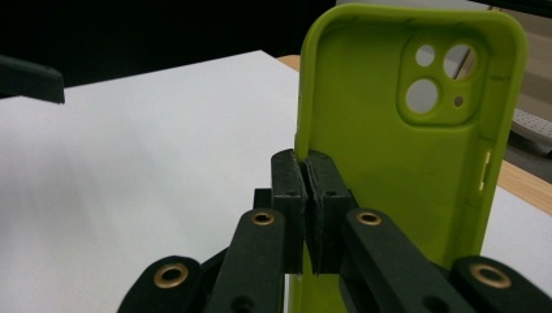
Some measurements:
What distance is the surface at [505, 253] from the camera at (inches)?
Looks like 9.2 inches.
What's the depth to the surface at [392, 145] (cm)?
I'd estimate 10.0 centimetres.
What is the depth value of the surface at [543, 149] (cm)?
Estimated at 144.9 centimetres.
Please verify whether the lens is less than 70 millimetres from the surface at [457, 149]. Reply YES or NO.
NO
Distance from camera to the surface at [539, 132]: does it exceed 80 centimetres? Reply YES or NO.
YES
